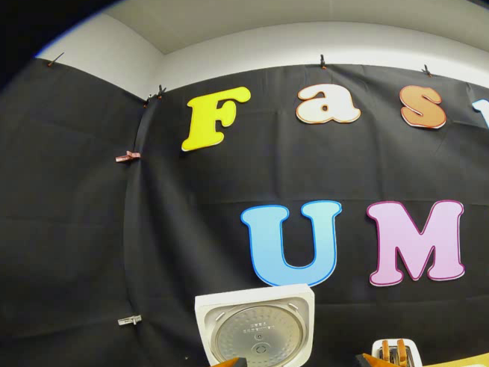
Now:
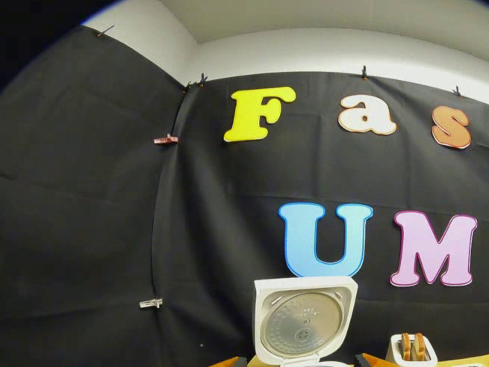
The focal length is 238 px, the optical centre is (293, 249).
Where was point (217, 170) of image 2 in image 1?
[178, 181]
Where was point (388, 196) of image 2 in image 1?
[358, 188]
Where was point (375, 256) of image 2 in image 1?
[350, 255]
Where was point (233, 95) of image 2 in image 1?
[189, 103]
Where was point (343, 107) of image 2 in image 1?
[301, 99]
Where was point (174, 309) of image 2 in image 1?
[154, 325]
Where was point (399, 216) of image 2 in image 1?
[372, 209]
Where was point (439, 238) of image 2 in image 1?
[421, 229]
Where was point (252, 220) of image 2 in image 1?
[217, 229]
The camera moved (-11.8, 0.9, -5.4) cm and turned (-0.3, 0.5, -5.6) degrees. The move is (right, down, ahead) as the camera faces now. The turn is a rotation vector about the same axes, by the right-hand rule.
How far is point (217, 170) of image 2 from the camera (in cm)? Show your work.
Same point in image 1: (178, 181)
Lens distortion: too large to triangulate
Depth by eye: about 86.2 cm
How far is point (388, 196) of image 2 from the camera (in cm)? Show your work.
Same point in image 1: (358, 188)
Lens distortion: too large to triangulate
Depth by eye: about 79.5 cm
